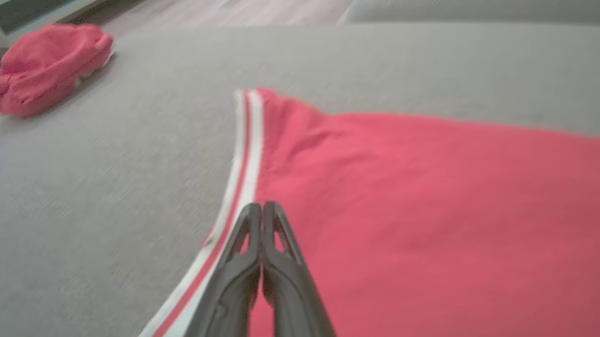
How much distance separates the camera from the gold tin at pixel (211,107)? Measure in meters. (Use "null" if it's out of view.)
null
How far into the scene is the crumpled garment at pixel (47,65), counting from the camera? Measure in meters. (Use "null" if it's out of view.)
0.334 meters
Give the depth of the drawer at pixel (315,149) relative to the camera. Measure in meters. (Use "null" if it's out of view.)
null
